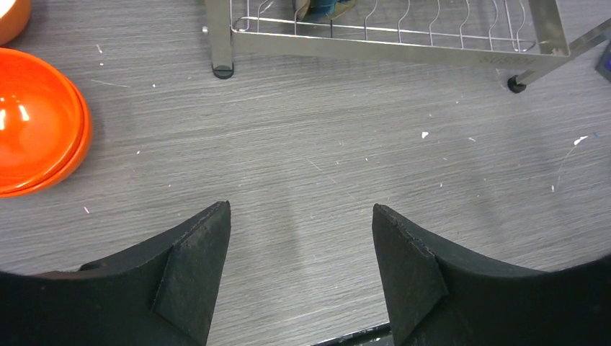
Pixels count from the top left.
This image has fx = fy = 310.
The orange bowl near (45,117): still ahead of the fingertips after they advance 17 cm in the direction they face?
No
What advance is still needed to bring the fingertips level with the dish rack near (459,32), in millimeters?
Roughly 330 mm
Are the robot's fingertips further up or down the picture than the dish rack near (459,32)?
Down
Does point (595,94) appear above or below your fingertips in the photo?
Above
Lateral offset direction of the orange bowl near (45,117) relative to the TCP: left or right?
Left
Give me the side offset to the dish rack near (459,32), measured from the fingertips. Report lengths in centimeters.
Right by 20.9 cm
